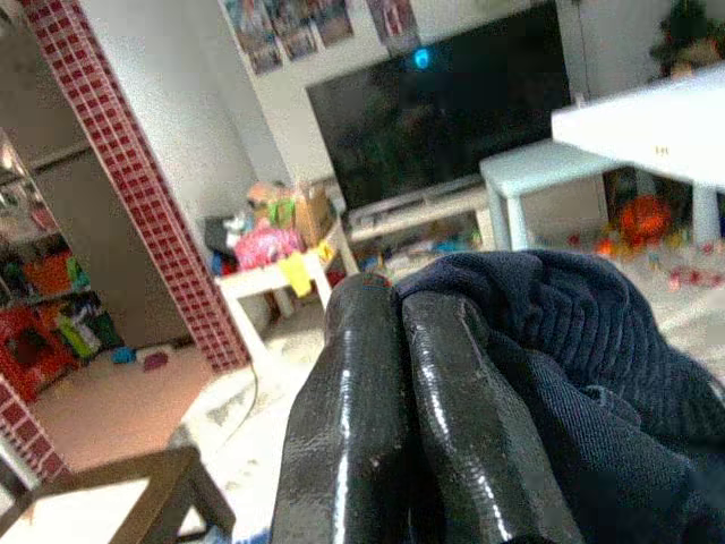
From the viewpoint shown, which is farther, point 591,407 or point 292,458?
point 591,407

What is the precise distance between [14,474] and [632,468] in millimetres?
1190

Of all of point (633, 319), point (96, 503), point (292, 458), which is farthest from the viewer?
point (96, 503)

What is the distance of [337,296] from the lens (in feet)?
0.284

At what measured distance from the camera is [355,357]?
0.066 m

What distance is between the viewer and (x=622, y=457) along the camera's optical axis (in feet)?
0.267

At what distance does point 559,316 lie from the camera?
0.335 feet

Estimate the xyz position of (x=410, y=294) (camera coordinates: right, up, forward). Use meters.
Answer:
(0.008, -0.004, 0.090)

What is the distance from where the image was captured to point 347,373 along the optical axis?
63 millimetres

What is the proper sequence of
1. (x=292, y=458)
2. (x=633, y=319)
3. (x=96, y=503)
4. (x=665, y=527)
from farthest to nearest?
(x=96, y=503), (x=633, y=319), (x=665, y=527), (x=292, y=458)

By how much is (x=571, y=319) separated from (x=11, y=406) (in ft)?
4.064

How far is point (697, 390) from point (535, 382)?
4.5 cm

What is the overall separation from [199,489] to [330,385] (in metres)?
0.918

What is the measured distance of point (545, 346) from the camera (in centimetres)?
10.1

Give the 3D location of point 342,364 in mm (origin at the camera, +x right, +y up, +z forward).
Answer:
(-4, -13, 65)

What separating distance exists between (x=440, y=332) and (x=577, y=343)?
0.149ft

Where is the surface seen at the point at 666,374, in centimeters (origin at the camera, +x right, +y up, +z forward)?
(6.6, -2.3, 10.4)

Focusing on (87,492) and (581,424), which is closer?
(581,424)

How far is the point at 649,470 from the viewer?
0.267 feet

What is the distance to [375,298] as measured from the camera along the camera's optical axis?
8.2cm

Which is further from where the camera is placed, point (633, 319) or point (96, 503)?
point (96, 503)

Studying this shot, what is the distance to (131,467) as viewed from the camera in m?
0.854

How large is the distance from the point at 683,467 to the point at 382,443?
0.064 m
